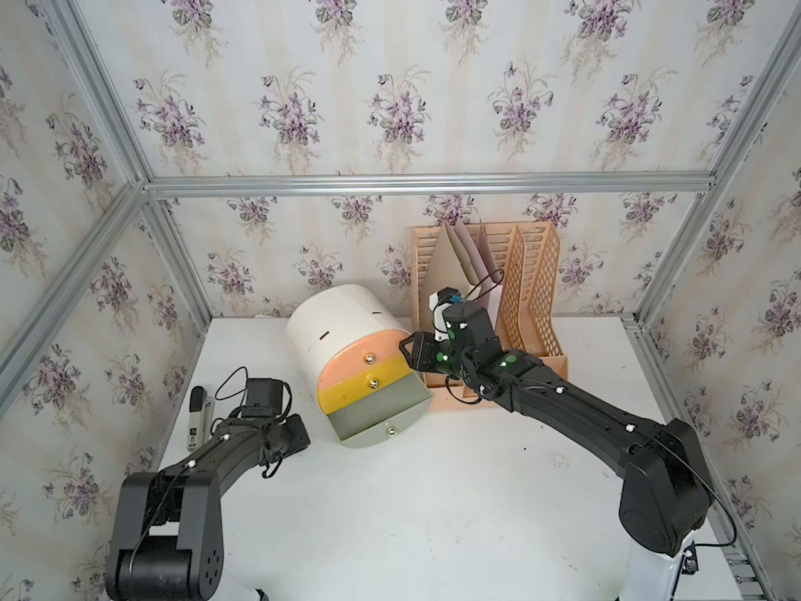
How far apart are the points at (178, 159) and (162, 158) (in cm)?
3.0
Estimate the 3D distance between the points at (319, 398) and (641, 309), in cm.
91.3
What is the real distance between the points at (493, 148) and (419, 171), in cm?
15.9
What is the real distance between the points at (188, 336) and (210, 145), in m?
0.49
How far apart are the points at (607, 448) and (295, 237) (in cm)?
85.5
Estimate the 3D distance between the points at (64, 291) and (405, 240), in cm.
67.7
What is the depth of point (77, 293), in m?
0.74
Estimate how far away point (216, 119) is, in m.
0.89
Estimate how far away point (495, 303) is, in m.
0.89
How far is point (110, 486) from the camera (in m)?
0.87
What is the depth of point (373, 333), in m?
0.85
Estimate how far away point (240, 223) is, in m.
1.07
